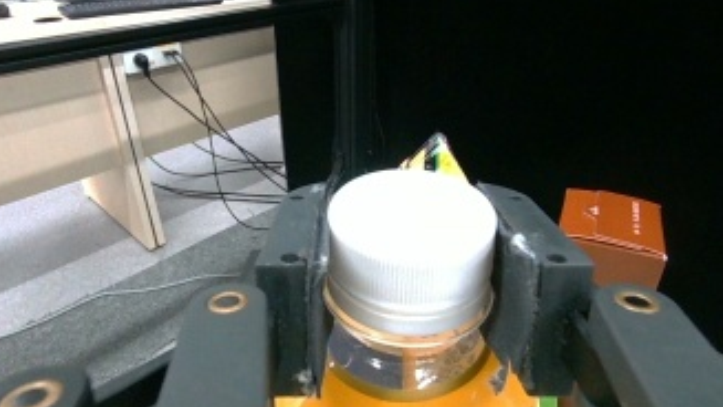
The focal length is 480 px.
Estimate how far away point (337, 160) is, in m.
1.447
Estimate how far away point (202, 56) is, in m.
1.478
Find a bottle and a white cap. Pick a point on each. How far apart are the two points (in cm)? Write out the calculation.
Bottle: pixel (418, 390), depth ~ 8.3 cm
White cap: pixel (410, 217), depth ~ 8.5 cm
Gap in the image plane ~ 3.0 cm
Depth gap = 8.5 - 8.3 = 0.2 cm
Straight-line distance = sqrt(gap in the image plane**2 + depth gap**2) = sqrt(3.0**2 + 0.2**2) = 3.0 cm
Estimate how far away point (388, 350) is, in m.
0.082
